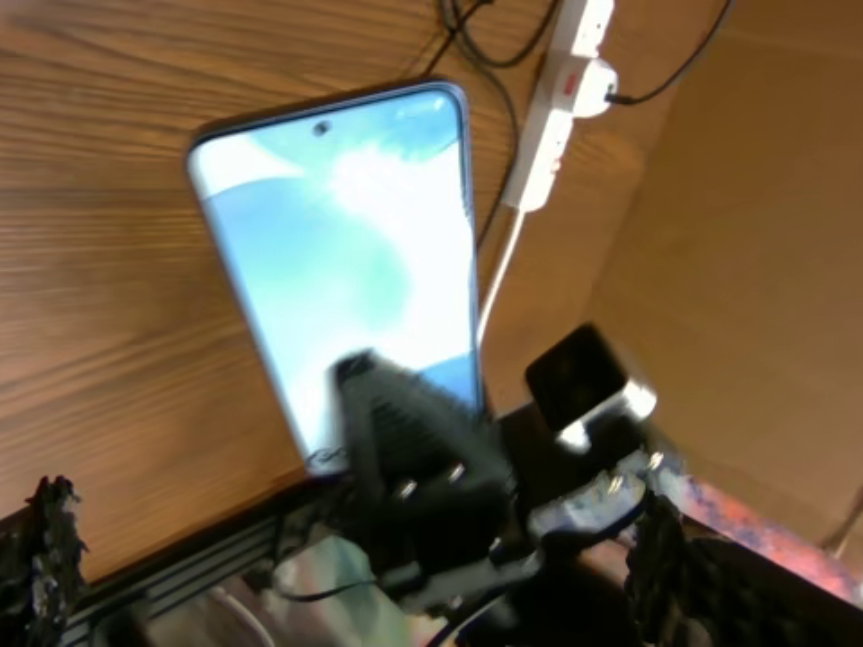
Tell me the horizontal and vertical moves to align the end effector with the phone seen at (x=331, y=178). left: 0.008 meters, up: 0.038 meters
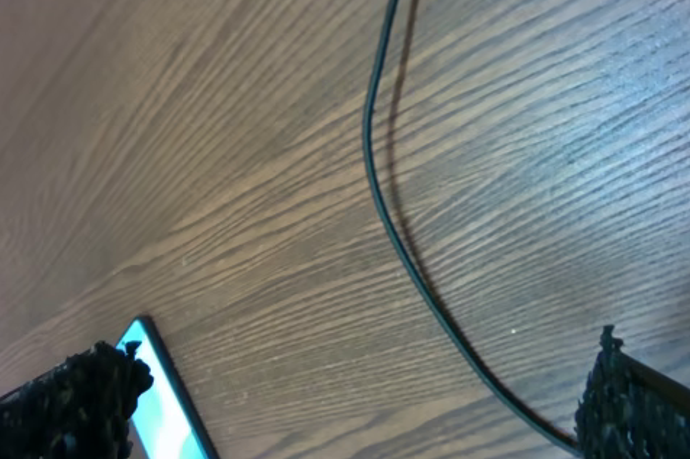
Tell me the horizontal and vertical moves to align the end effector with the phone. left: 0.152 meters, down: 0.235 meters
